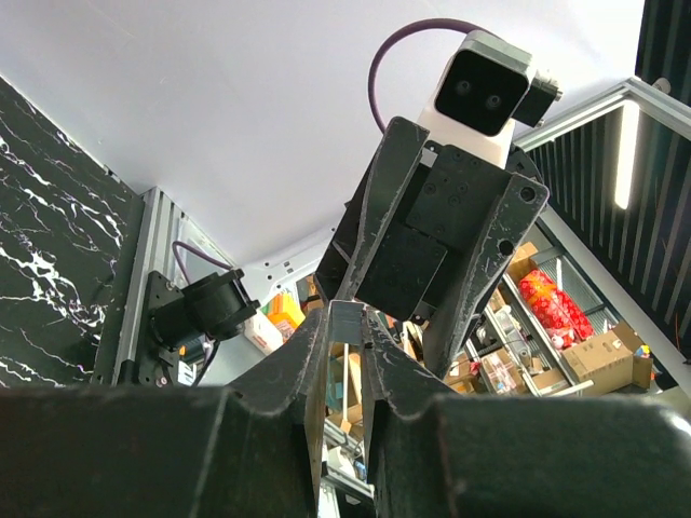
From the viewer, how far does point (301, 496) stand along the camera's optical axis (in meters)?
0.073

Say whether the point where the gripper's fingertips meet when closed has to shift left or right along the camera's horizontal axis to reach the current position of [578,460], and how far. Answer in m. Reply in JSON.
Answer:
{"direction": "right", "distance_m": 0.019}

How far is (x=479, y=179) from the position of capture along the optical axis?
23.1 cm

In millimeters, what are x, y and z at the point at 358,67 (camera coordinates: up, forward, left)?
(336, 721, -21)

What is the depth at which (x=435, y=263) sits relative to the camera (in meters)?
0.239

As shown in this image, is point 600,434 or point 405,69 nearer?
point 600,434

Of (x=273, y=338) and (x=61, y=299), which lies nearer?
(x=61, y=299)

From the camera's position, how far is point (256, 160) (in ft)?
2.630

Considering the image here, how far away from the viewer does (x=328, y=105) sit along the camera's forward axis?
0.756 meters

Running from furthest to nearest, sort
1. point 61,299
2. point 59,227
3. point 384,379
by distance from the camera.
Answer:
point 59,227, point 61,299, point 384,379

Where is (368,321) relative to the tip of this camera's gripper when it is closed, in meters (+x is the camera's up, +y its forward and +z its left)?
(0.002, -0.023, -0.008)

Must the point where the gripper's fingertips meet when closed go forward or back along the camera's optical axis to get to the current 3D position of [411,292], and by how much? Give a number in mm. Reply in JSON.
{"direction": "forward", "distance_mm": 92}

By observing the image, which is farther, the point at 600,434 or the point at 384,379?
the point at 384,379

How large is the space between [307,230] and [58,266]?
54.3 centimetres

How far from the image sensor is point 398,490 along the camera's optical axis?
60mm

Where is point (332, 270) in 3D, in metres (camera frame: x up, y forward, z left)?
(-0.004, 0.236, 0.008)

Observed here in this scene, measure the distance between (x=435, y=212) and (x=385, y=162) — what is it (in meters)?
0.042

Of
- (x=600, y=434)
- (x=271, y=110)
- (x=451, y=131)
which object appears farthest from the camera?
(x=271, y=110)

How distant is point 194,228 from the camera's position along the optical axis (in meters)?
0.863

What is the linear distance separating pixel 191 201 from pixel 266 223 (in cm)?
16.3

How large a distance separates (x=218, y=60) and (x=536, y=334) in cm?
387.1

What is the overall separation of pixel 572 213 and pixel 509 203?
467.1 centimetres

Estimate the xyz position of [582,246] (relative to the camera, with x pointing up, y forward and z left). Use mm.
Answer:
(166, 4253, -2396)

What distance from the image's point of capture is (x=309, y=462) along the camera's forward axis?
7.8 centimetres

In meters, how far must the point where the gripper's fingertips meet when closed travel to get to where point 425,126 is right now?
0.145

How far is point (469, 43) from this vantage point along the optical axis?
0.710 feet

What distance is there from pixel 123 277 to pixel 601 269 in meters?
4.510
